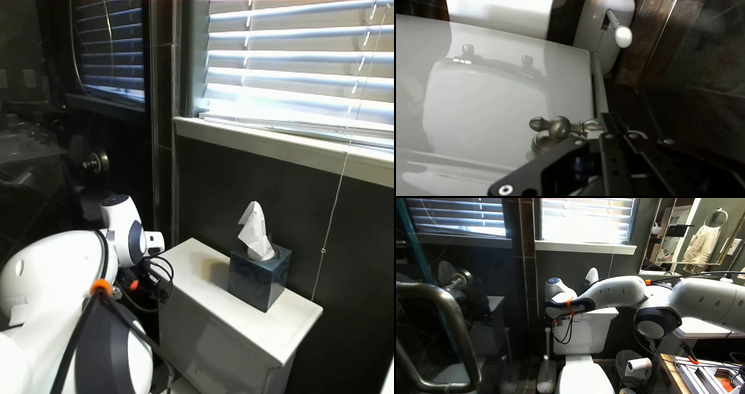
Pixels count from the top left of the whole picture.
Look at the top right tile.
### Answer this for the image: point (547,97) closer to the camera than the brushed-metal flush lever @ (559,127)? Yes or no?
No.

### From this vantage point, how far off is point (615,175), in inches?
3.4 in, roughly.

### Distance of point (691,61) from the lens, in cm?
It's roughly 76.7 cm from the lens.

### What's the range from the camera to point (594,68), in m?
I'd estimate 0.619 m.

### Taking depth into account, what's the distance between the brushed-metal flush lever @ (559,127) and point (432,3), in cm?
Around 85.6 cm.

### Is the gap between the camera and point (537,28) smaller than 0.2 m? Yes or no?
No.

